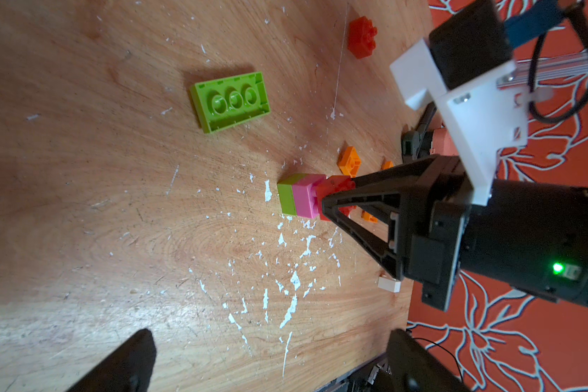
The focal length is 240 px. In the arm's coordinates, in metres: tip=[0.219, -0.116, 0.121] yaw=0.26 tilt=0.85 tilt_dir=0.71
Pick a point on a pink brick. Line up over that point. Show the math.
Pink brick: pixel (304, 186)
Where the gripper would land: (162, 267)
Offset right in the image: about 0.116 m
Offset up in the image: about 0.050 m
Image right, in the arm's axes = (cos(yaw), sin(yaw)) = (cos(0.26), sin(0.26)) = (0.966, 0.257)
Image up, in the arm's axes = (-sin(yaw), cos(yaw)) = (-0.257, 0.966)
Move = offset right * image right + offset up * image up = 0.116 * (0.966, 0.257) + 0.050 * (-0.257, 0.966) = (0.099, 0.078) m
Target = tip + move = (0.219, -0.116) + (0.099, 0.078) = (0.318, -0.038) m
Distance to move = sqrt(0.099^2 + 0.078^2) = 0.126 m
Already lined up (within 0.02 m)? 0.126 >= 0.02, so no
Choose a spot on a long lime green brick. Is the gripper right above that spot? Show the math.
Long lime green brick: pixel (231, 101)
Where the gripper would land: (162, 267)
Offset right in the image: about 0.056 m
Offset up in the image: about 0.114 m
Image right, in the arm's axes = (cos(yaw), sin(yaw)) = (cos(0.26), sin(0.26)) = (0.966, 0.257)
Image up, in the arm's axes = (-sin(yaw), cos(yaw)) = (-0.257, 0.966)
Move = offset right * image right + offset up * image up = 0.056 * (0.966, 0.257) + 0.114 * (-0.257, 0.966) = (0.025, 0.125) m
Target = tip + move = (0.219, -0.116) + (0.025, 0.125) = (0.244, 0.009) m
Distance to move = sqrt(0.025^2 + 0.125^2) = 0.127 m
Lined up (within 0.02 m)? 0.127 >= 0.02, so no
